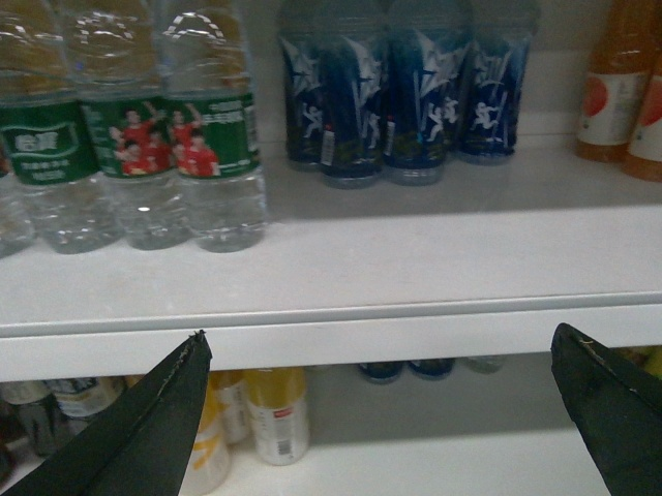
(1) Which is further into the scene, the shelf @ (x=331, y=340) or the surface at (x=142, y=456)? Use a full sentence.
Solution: Depth comparison of the shelf @ (x=331, y=340) and the surface at (x=142, y=456): the farther is the shelf @ (x=331, y=340).
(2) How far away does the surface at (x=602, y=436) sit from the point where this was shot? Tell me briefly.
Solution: The surface at (x=602, y=436) lies at roughly 85mm from the camera.
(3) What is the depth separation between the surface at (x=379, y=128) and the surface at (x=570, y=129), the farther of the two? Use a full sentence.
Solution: The surface at (x=570, y=129) is farther from the camera than the surface at (x=379, y=128) by 113mm.
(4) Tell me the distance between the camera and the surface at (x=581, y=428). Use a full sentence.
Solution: The distance between the lens and the surface at (x=581, y=428) is 91mm.
